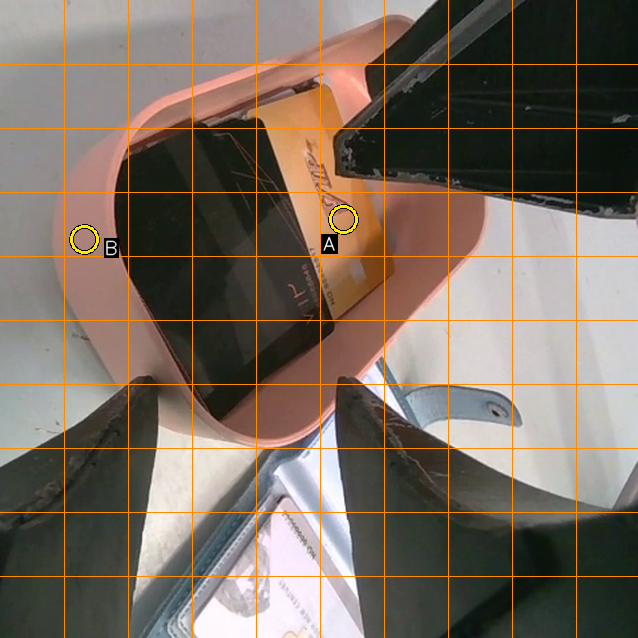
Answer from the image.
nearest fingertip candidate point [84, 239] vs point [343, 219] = point [84, 239]
